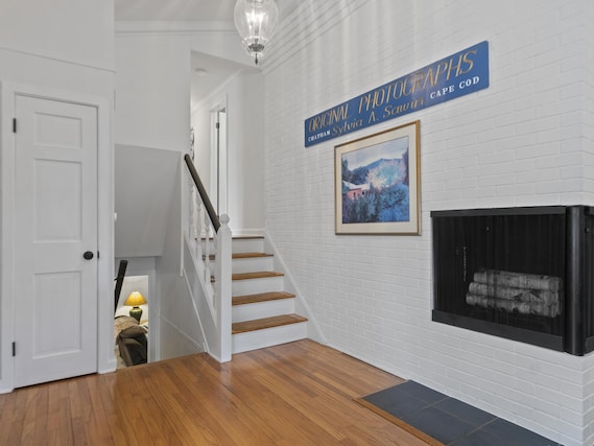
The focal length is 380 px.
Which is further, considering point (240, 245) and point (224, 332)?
point (240, 245)

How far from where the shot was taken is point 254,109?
4.78 m

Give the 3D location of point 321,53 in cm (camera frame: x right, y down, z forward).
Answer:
(23, -164, 372)

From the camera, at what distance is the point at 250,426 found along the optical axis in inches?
87.1

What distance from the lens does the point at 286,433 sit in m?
2.13

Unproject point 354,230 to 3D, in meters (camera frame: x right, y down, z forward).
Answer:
(0.50, 0.06, 3.33)

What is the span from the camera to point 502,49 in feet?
7.45

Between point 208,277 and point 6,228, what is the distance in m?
1.55

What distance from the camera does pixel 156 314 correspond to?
4.90 meters

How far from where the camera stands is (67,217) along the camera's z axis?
282 cm

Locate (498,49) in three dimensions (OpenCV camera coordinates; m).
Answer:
(1.19, -1.03, 2.29)

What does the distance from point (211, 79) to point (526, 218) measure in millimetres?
4371

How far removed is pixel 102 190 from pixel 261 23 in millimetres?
1777

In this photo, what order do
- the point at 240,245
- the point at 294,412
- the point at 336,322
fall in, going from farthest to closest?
the point at 240,245 > the point at 336,322 > the point at 294,412

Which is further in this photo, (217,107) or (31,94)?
(217,107)

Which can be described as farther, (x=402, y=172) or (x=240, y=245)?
(x=240, y=245)

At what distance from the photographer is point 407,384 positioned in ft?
9.05

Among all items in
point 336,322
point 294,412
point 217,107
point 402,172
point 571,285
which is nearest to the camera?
point 571,285

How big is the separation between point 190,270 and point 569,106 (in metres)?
3.28

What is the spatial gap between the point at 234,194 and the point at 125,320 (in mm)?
3818

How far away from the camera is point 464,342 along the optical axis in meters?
2.49

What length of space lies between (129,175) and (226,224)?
1408 millimetres

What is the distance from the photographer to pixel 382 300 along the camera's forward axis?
10.1 feet
